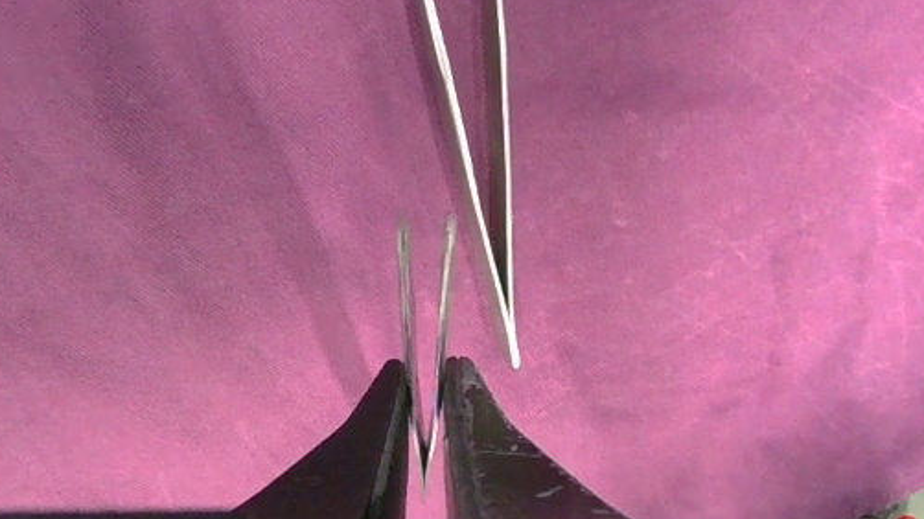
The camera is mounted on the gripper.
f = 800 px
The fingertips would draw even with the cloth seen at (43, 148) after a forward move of 2.3 cm.
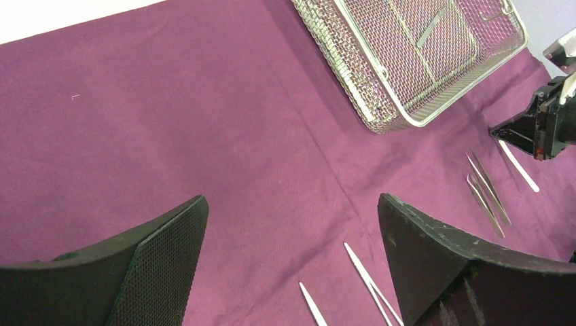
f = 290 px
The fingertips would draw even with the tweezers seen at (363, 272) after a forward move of 3.8 cm.
